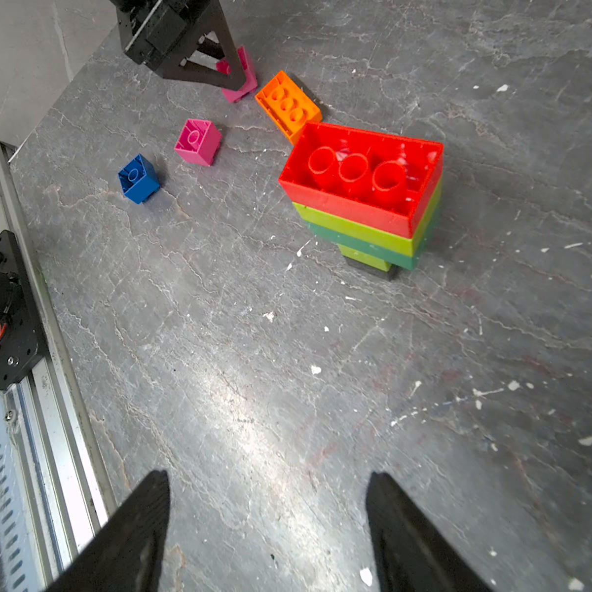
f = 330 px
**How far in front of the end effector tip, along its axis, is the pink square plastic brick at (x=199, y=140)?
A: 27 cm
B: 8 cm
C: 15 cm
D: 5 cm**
A

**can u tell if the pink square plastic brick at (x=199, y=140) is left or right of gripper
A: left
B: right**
A

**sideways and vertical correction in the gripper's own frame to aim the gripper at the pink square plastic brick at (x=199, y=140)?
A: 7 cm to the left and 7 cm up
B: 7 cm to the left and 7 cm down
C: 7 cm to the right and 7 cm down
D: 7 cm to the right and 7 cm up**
A

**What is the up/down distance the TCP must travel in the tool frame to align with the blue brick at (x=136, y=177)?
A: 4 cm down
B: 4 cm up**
B

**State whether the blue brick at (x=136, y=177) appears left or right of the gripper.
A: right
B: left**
B

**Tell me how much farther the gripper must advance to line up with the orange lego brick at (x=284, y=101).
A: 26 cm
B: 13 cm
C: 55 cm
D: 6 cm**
A

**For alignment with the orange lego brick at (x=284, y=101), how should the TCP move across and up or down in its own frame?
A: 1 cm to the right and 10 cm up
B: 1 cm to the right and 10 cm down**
A

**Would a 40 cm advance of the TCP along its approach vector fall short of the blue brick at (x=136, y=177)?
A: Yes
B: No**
B

